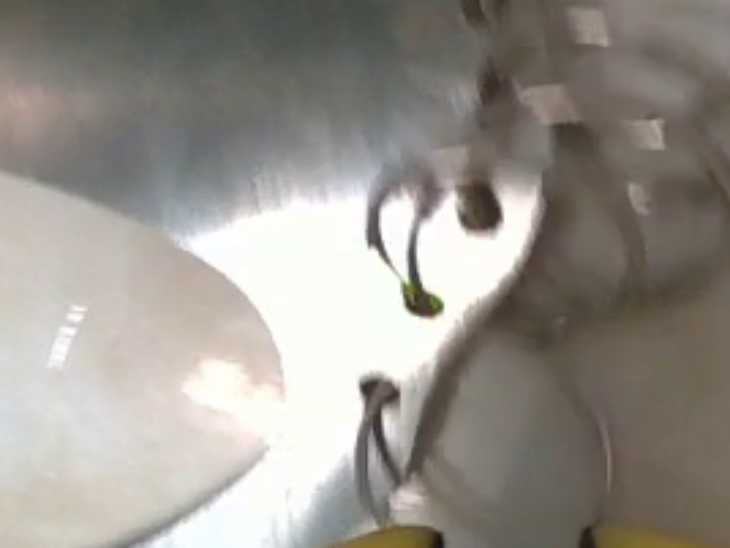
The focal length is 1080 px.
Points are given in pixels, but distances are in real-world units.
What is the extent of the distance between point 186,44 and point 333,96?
0.016 meters

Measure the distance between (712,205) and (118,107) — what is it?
5.8 cm

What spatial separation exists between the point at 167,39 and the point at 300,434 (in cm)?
4.0

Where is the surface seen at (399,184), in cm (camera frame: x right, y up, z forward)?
(0.3, 0.8, 9.8)

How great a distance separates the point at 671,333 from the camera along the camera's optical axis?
0.296 feet

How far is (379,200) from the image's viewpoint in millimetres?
99

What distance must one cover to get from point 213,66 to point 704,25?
0.046 meters

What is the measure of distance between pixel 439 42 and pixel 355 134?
0.038ft

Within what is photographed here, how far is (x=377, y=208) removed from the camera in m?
0.099

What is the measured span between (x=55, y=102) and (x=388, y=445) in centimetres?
4.7

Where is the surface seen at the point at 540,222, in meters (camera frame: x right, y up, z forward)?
(0.015, 0.005, 0.093)

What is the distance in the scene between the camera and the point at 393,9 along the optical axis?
0.310 feet

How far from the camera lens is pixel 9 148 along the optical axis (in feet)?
0.374

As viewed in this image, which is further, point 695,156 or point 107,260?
point 107,260

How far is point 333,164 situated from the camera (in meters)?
0.100

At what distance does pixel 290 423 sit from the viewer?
0.107 m

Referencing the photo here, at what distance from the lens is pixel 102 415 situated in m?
0.117

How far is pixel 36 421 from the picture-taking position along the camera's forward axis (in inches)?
4.73

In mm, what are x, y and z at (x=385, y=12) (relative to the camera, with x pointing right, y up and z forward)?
(2, 23, 95)
